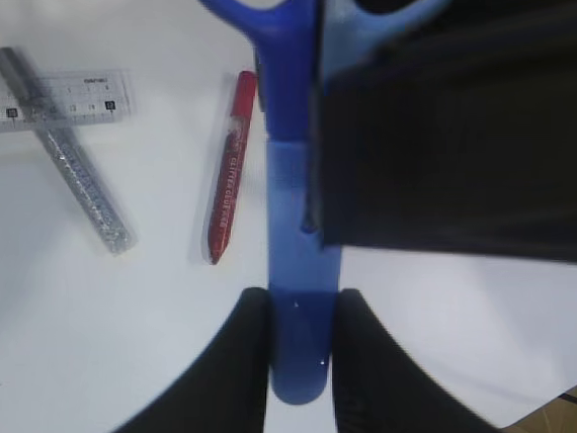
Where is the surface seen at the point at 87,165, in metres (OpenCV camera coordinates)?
(-0.118, -0.030, 0.293)

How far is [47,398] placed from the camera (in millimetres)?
275

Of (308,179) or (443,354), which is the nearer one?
(308,179)

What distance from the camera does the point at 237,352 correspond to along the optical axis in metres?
0.089

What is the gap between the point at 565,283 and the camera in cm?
42.9

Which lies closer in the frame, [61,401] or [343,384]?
[343,384]

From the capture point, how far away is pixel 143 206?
0.303m

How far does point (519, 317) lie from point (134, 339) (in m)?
0.297

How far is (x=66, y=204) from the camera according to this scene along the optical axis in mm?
287

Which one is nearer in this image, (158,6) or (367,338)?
(367,338)

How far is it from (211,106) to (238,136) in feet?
0.091

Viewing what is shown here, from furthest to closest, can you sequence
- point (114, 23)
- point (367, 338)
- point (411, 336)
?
point (411, 336), point (114, 23), point (367, 338)

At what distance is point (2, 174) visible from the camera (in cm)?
27.7

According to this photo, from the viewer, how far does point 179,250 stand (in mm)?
309

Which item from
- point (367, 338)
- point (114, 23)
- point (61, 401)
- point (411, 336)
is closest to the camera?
point (367, 338)

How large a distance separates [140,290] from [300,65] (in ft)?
0.785

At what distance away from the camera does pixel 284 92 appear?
9.0 centimetres

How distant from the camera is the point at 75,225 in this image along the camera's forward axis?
0.288 m

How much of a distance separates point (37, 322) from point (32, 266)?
3.0cm

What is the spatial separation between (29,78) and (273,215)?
239mm

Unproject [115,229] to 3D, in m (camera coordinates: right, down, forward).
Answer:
(-0.099, 0.007, 0.289)

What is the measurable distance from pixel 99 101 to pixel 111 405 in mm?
172

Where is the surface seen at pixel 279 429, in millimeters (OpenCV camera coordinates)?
(-5, 134, 323)
